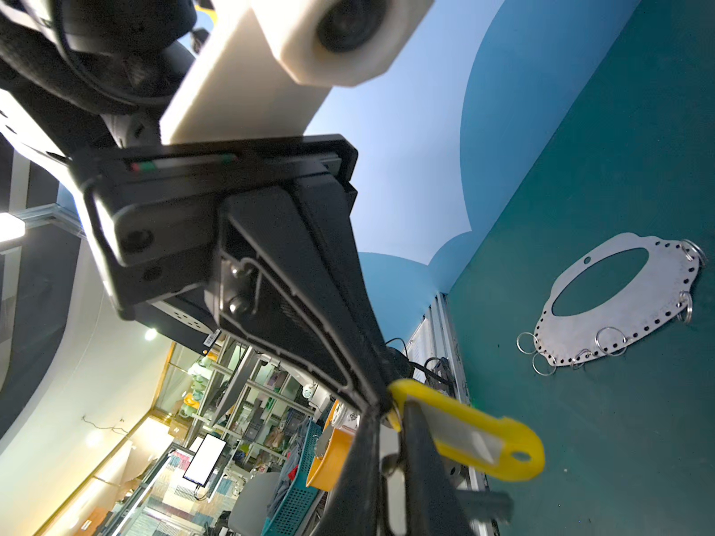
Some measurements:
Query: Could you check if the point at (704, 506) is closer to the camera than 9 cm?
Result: No.
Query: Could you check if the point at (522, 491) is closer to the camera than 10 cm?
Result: No.
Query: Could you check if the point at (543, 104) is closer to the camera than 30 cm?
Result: No.
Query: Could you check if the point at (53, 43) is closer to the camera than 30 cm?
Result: Yes.
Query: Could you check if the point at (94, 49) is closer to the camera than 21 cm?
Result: Yes.
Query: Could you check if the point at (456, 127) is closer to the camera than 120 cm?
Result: Yes.
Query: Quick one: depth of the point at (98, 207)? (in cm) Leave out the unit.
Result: 9.0
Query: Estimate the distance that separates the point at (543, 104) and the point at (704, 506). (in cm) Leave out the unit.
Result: 59.1
